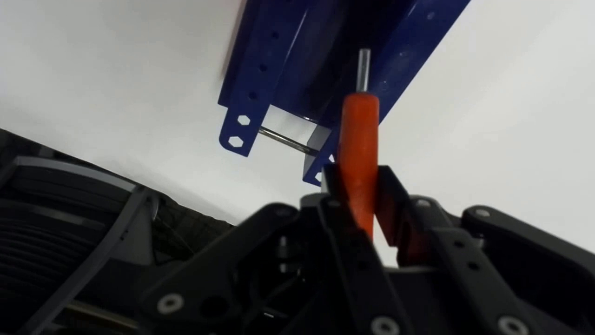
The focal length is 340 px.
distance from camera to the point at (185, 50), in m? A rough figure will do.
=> 0.28 metres
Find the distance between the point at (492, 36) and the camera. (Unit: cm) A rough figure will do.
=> 25 centimetres
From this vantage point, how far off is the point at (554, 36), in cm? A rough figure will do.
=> 24 centimetres
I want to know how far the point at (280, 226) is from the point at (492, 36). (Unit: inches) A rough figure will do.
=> 9 inches
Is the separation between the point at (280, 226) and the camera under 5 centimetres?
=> No
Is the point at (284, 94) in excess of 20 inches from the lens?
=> No
